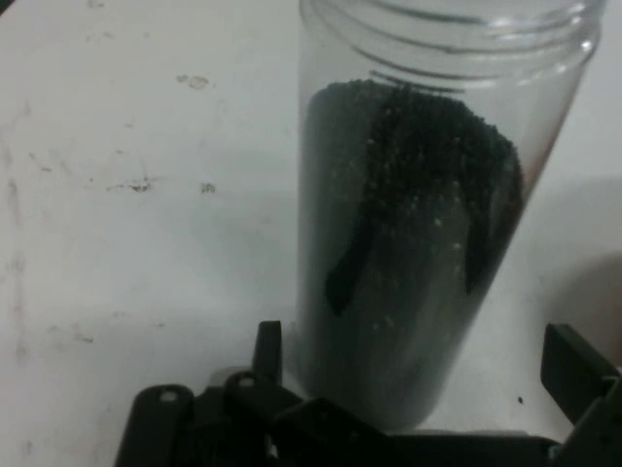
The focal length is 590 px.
Query: Out of the jar @ x=418, y=224 and point x=580, y=276, which one is the farther away? Answer in a sentence.
Result: Seen from the camera, of the jar @ x=418, y=224 and point x=580, y=276 the further one is point x=580, y=276.
Query: Which sits closer to the camera, point x=286, y=19 or point x=22, y=117, in this frame? Answer in a sentence.
Result: Between point x=22, y=117 and point x=286, y=19, the nearer to the camera turns out to be point x=22, y=117.
Query: what depth is point x=585, y=116 at
(Unit: centimeters) Answer in a sentence.
Result: The estimated depth of point x=585, y=116 from the camera is 36.2 centimetres.
Query: From the camera's point of view, how much farther is point x=606, y=85 than point x=552, y=179 (centimeters)? Answer in a sentence.
Result: Point x=606, y=85 is more remote from the camera than point x=552, y=179 by 5.9 centimetres.
Query: How far off is point x=22, y=53 from whoever took this picture (centimeters)? Answer in a sentence.
Result: The distance between the camera and point x=22, y=53 comes out to 38.5 centimetres.
